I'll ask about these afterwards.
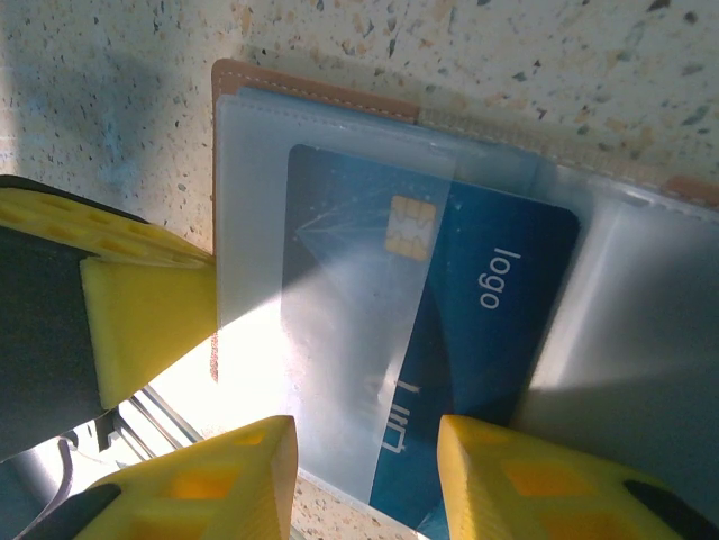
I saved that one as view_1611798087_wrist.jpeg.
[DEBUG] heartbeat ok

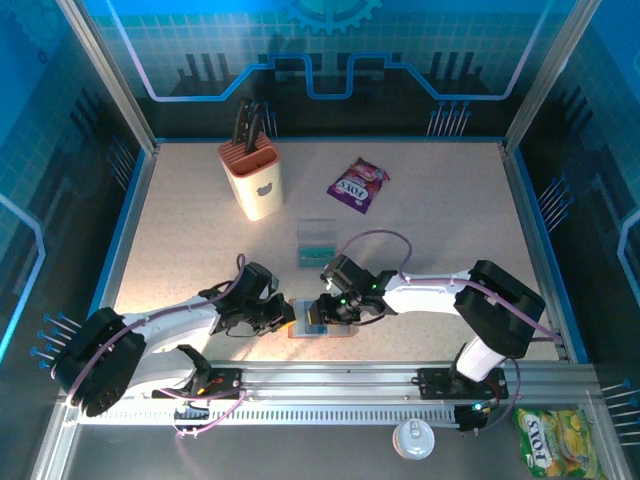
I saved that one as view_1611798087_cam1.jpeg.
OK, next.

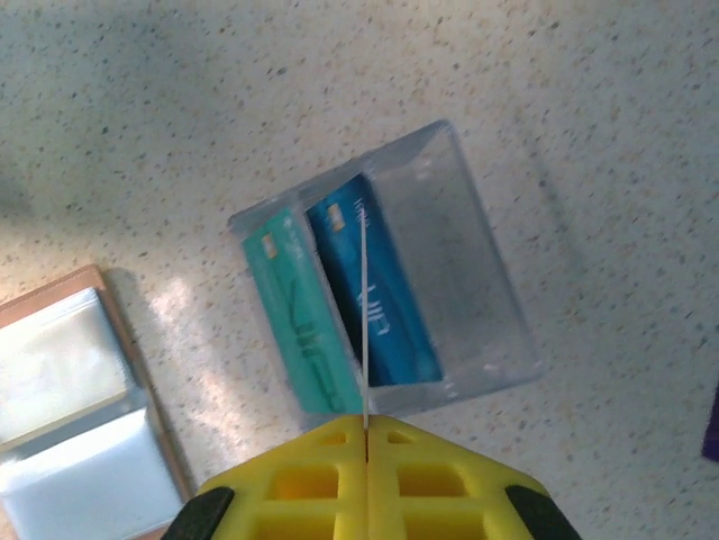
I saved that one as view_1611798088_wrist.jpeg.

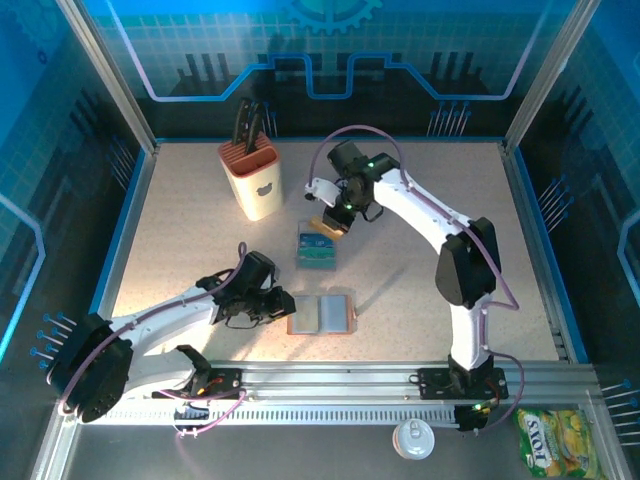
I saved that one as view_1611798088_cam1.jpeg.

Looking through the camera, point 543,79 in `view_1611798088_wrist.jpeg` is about 220 mm away.
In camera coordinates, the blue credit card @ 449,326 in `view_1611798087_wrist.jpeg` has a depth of 82 mm.
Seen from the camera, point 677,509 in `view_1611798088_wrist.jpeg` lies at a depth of 214 mm.
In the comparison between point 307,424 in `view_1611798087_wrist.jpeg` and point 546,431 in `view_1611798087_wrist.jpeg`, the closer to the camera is point 546,431 in `view_1611798087_wrist.jpeg`.
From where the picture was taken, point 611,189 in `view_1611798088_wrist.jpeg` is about 217 mm away.
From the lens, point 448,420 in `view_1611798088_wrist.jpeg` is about 226 mm away.
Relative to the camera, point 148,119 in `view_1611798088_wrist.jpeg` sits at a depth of 242 mm.
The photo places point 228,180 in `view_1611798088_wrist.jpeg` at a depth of 237 mm.
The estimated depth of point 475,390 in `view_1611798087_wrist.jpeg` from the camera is 84 mm.
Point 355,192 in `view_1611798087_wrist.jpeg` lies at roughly 85 mm from the camera.
